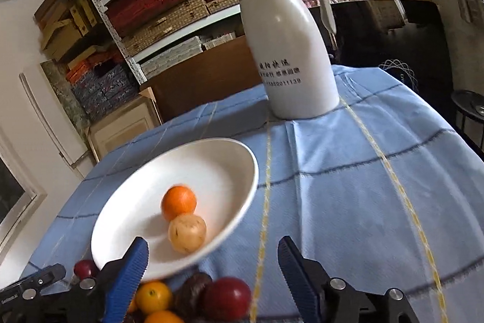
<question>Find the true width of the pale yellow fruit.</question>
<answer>A grasp on the pale yellow fruit requires a jaw opening of about 3.9 cm.</answer>
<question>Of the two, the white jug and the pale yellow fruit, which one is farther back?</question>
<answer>Given the white jug and the pale yellow fruit, the farther one from the lens is the white jug.</answer>
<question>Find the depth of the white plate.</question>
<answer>The z-distance from the camera to the white plate is 33.4 cm.</answer>
